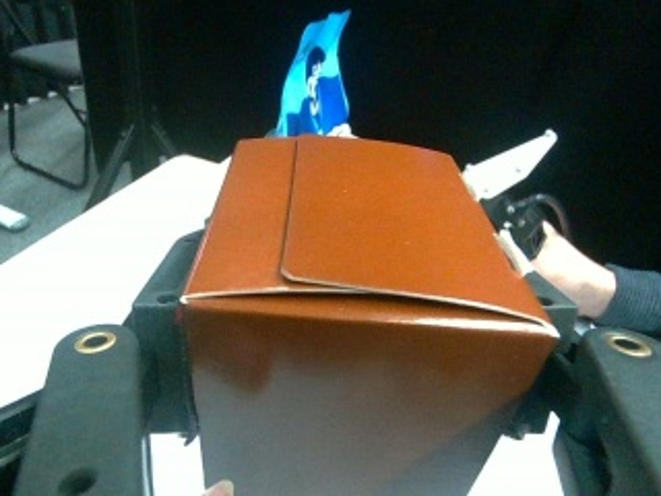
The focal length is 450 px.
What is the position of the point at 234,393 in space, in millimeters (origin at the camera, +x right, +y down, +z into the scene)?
(-17, 25, 76)

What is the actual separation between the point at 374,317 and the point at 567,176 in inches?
52.56

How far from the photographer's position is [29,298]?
1.262 ft

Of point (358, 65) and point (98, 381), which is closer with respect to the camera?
point (98, 381)

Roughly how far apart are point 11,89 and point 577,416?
2.197 m

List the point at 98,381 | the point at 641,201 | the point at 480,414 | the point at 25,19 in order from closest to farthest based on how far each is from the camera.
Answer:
the point at 98,381, the point at 480,414, the point at 641,201, the point at 25,19

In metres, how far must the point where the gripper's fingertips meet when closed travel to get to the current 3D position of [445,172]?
0.038

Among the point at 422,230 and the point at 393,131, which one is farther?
the point at 393,131

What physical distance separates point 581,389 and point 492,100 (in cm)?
125.6

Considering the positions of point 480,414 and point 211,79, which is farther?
point 211,79

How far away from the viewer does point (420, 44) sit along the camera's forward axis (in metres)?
1.180

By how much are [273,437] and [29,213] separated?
1.751 meters

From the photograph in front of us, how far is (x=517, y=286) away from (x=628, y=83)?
4.154ft

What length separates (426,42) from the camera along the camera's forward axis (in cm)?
117.4

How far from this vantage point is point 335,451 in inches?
3.33

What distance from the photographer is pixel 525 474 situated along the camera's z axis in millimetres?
342

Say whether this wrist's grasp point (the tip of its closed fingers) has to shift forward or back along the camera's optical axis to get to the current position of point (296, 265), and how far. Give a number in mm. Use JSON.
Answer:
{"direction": "back", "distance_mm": 39}

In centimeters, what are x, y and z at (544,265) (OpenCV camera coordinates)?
(19.9, 1.6, 43.8)

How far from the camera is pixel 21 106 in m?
2.175

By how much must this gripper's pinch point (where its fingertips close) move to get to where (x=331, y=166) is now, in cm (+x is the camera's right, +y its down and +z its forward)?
(0.0, -2.3, 0.1)

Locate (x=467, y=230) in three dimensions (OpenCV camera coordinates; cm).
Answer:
(2.7, -0.3, 9.1)

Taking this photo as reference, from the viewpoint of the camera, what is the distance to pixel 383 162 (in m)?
0.122

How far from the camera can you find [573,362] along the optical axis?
0.077 m

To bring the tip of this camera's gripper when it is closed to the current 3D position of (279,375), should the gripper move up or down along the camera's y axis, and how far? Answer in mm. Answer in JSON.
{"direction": "down", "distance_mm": 19}

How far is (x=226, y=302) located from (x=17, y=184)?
6.415ft

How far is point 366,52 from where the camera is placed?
48.50 inches

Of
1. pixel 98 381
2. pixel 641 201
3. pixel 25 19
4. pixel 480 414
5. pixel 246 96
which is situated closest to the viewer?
pixel 98 381
